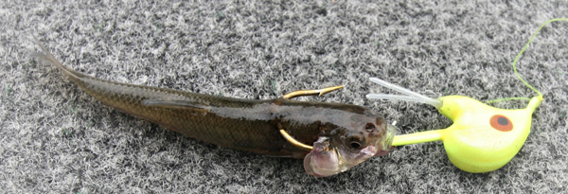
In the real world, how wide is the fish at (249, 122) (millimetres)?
10 mm
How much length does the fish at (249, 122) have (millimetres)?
73 mm
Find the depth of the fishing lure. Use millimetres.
135 mm
